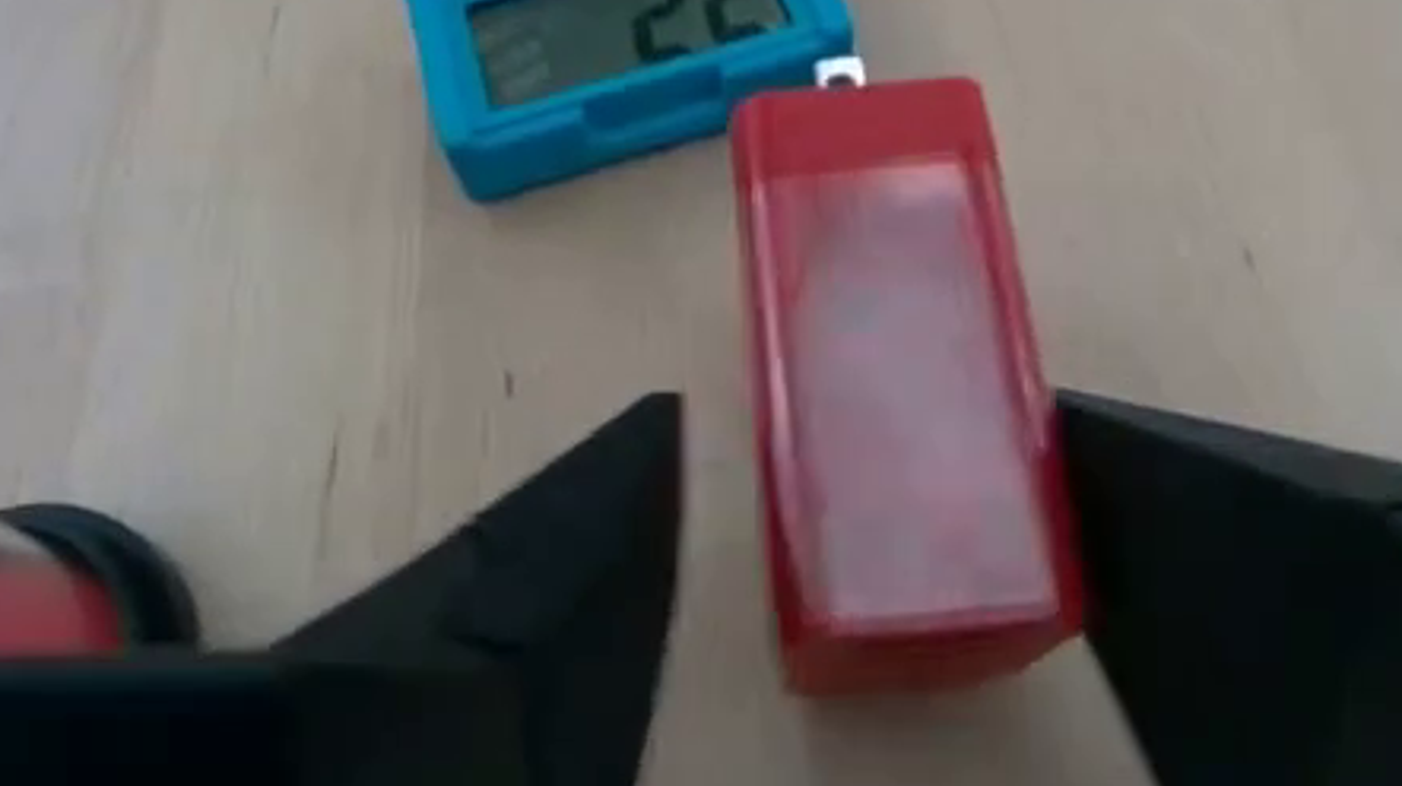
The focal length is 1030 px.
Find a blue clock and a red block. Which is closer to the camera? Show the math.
Blue clock: pixel (635, 33), depth ≈ 15.6 cm
Red block: pixel (896, 372), depth ≈ 9.7 cm
Compare the depths: 9.7 < 15.6
Answer: red block
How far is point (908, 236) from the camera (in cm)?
10.4
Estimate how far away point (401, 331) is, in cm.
14.7
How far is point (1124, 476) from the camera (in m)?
0.084
